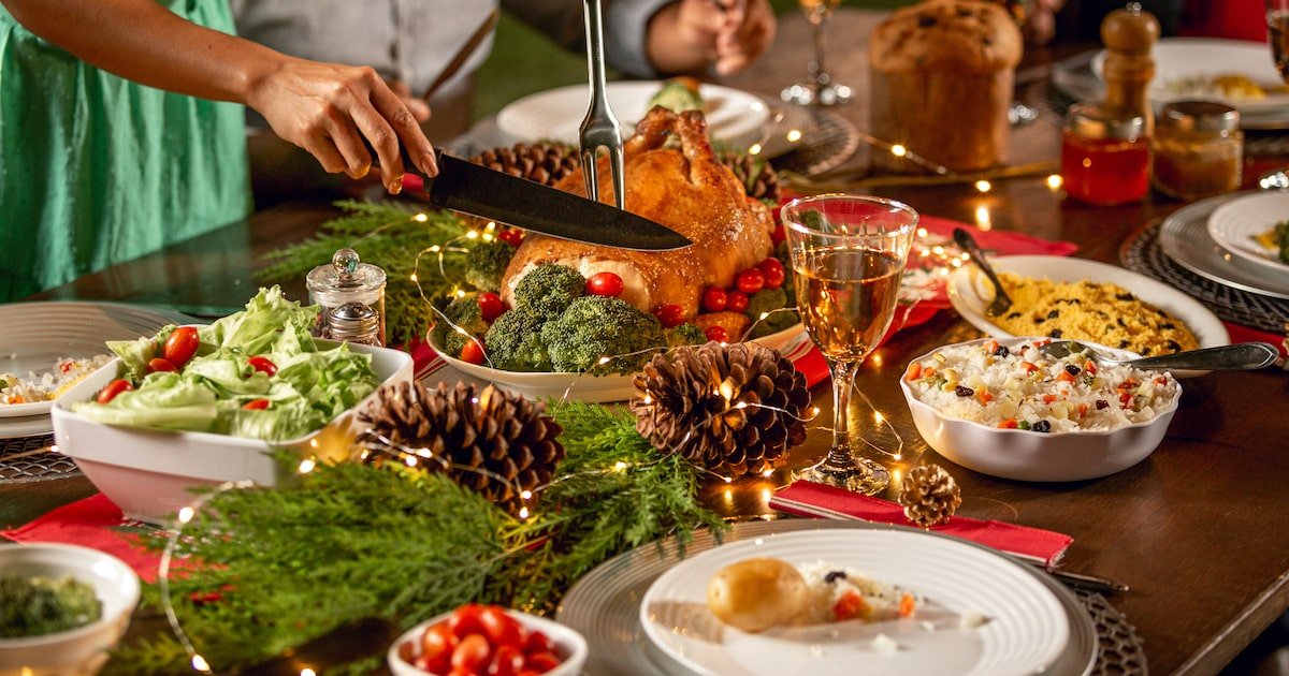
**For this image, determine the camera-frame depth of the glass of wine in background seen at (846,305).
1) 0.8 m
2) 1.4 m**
2

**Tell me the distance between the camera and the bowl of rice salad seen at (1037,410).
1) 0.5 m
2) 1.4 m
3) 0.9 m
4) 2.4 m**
2

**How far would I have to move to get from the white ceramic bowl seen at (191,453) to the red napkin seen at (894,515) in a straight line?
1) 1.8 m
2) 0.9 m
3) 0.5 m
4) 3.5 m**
3

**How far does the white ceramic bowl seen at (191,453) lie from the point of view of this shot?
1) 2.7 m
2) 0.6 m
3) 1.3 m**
3

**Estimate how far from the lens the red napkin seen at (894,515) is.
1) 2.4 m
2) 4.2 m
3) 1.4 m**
3

